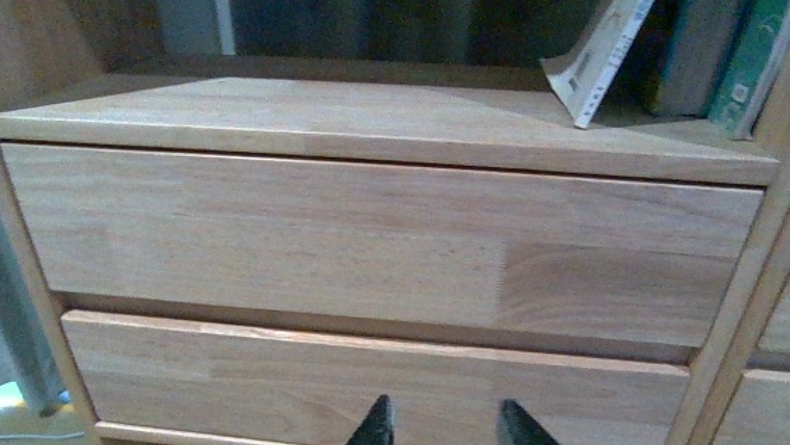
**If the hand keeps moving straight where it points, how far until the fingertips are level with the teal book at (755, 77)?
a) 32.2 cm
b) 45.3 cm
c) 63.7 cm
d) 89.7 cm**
a) 32.2 cm

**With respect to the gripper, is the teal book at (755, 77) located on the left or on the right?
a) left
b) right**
b) right

